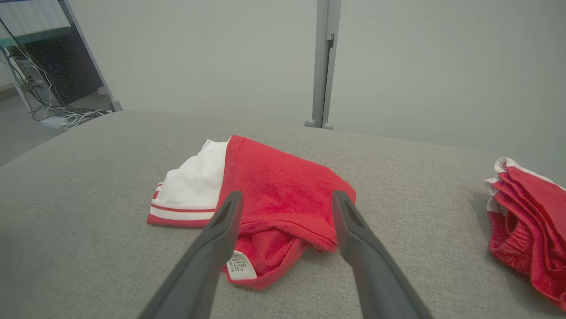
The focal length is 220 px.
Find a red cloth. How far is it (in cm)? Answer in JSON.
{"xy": [285, 184], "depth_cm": 22.6}
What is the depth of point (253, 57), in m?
0.706
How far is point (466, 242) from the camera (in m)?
0.233
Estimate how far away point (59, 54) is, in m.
1.569
